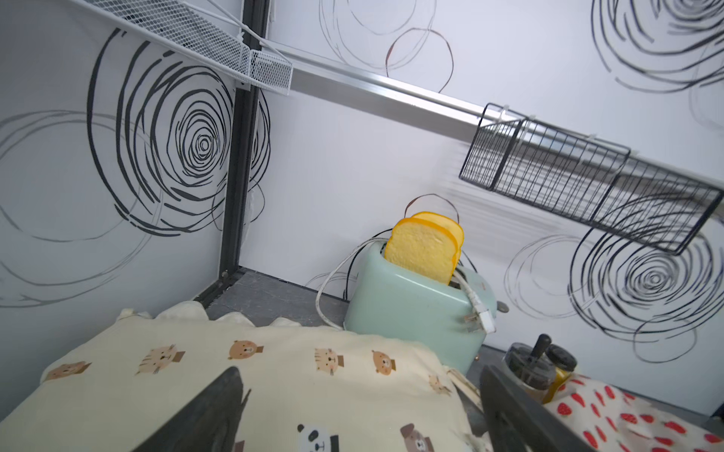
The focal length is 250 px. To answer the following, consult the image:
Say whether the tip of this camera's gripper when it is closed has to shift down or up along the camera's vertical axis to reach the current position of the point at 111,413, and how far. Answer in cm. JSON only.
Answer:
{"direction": "down", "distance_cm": 6.3}

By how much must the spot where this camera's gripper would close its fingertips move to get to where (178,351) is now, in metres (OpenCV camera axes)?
(-0.153, 0.047, 0.118)

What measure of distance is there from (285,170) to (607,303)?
0.755 m

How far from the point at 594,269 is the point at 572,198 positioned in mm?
176

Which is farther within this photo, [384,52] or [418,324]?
[384,52]

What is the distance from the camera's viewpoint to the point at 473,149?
1.569 ft

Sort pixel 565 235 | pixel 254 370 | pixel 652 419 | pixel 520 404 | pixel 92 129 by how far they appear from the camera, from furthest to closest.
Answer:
pixel 565 235, pixel 652 419, pixel 92 129, pixel 254 370, pixel 520 404

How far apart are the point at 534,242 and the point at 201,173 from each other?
656 millimetres

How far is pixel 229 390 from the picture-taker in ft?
0.276

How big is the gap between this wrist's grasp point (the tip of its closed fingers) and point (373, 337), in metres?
0.239

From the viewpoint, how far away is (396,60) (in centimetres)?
46.2

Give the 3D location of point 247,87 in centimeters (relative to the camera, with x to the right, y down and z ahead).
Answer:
(-19.9, -23.4, 44.7)

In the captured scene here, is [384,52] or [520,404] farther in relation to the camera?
[384,52]

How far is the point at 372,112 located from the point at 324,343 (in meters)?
0.396

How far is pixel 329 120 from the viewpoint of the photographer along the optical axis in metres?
0.503

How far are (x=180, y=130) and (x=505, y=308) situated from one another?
0.557 metres

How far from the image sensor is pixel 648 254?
20.35 inches

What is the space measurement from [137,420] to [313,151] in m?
0.451

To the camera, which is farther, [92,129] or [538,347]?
[538,347]

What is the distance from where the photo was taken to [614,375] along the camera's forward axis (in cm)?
59.4

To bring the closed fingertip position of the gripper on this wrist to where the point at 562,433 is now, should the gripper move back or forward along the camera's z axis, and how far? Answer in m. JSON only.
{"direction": "back", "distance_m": 0.034}

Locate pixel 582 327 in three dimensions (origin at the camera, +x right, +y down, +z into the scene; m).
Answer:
(0.508, 0.211, 0.575)

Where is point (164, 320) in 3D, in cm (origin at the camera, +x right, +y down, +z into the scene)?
(-19.6, 8.7, 25.3)

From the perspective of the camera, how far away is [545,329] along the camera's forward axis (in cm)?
58.5

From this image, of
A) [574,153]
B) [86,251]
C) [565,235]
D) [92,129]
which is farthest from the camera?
[565,235]

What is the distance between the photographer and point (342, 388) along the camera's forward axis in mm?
238

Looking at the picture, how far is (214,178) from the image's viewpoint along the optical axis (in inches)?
18.20
